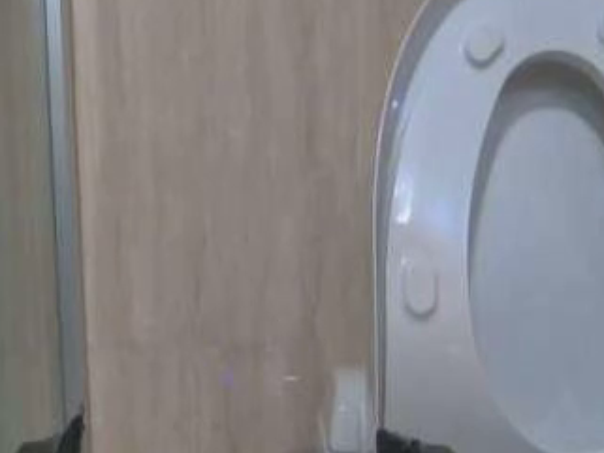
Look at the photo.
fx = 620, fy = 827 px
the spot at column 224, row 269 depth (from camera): 0.903m.
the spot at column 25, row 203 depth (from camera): 0.781m.
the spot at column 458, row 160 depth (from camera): 0.634m.
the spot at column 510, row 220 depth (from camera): 0.674m.
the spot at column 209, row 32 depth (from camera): 0.900m.
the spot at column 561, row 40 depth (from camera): 0.677m.
